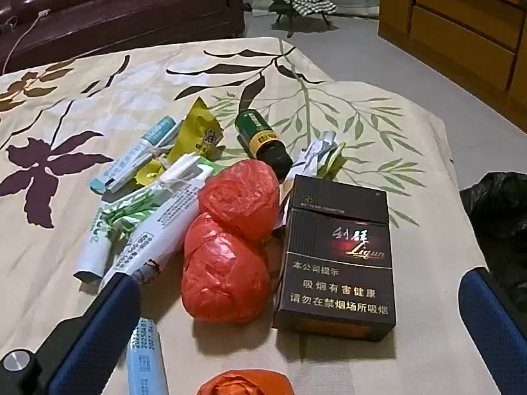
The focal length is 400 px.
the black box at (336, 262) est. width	5.5cm
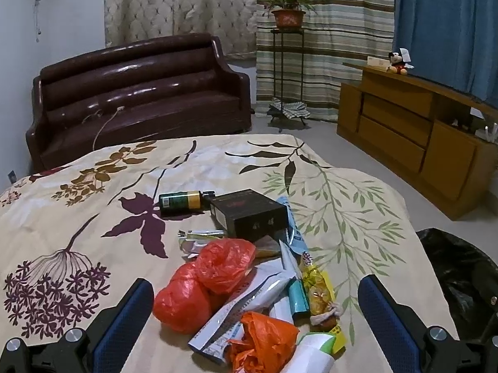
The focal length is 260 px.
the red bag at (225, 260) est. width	3.9cm
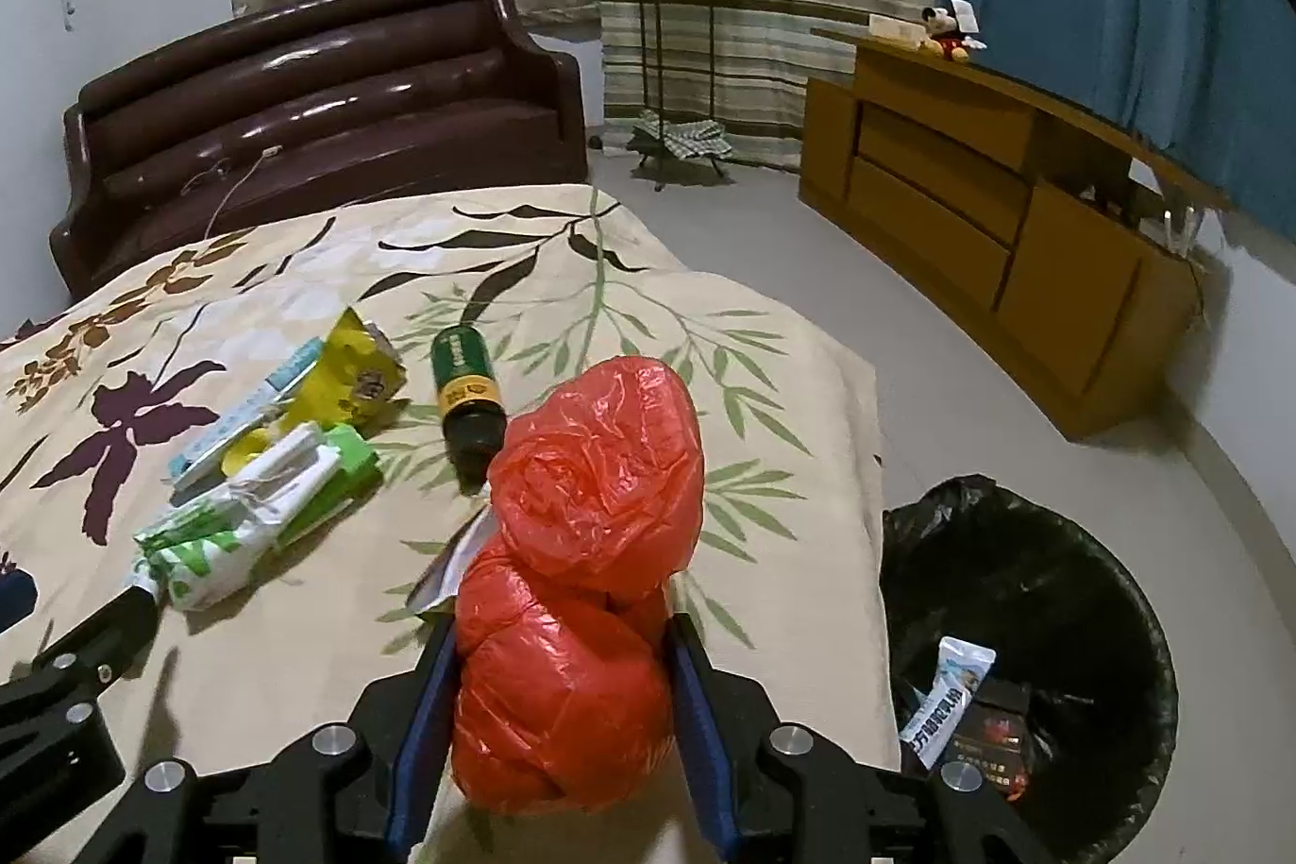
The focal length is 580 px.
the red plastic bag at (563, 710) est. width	3.8cm
